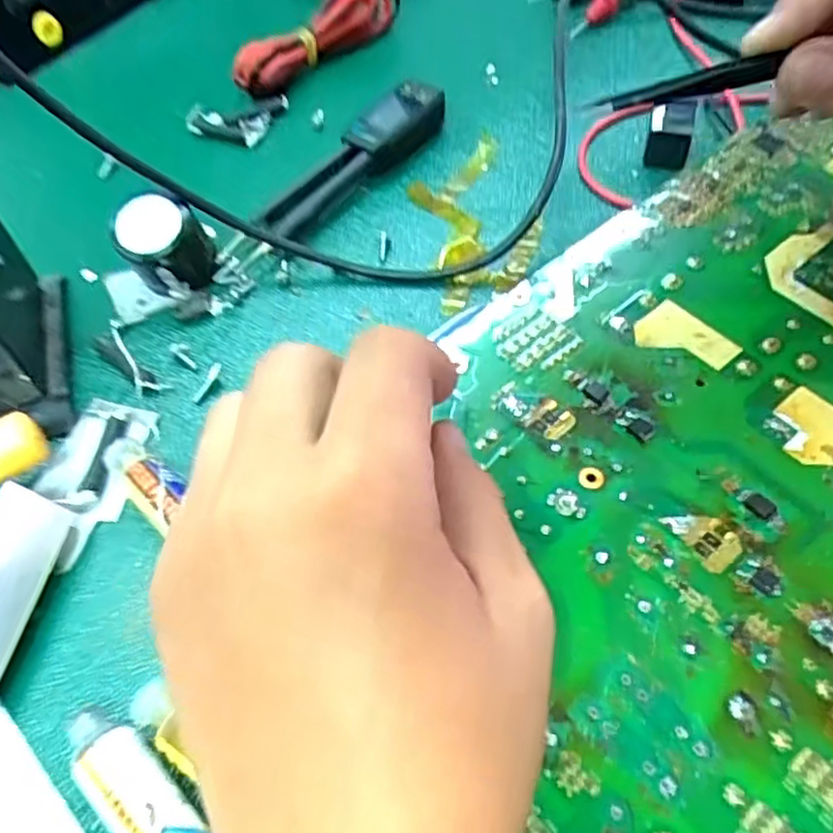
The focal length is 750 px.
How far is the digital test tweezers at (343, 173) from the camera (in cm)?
36.4
